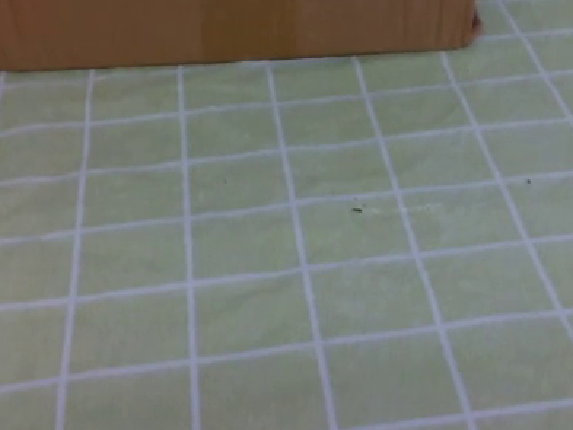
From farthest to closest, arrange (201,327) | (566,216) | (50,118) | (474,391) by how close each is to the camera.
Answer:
1. (50,118)
2. (566,216)
3. (201,327)
4. (474,391)

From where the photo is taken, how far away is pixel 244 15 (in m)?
0.484

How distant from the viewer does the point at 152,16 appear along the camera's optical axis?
1.587 ft

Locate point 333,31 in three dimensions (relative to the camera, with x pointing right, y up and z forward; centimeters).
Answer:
(2.6, 10.3, 49.3)

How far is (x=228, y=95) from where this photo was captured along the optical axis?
483 mm

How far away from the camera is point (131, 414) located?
13.14 inches

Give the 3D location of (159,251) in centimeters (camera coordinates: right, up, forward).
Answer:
(-5.6, -1.6, 39.6)

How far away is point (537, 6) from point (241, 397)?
331 millimetres

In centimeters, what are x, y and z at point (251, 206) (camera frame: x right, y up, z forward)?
(-1.6, 0.4, 41.5)

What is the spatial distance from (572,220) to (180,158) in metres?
0.191

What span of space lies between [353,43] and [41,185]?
0.621 ft

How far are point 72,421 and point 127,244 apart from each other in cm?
9.3

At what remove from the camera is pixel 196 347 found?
0.355m

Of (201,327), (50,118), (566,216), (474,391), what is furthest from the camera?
(50,118)

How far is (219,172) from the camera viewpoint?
1.426 ft

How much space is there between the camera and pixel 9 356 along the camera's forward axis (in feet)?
1.172

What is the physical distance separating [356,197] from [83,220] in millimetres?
127

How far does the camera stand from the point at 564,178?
0.420 metres

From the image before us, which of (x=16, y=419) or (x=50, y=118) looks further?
(x=50, y=118)

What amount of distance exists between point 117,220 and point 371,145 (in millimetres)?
131

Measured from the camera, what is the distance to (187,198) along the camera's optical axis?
421mm

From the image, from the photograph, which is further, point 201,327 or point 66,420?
point 201,327
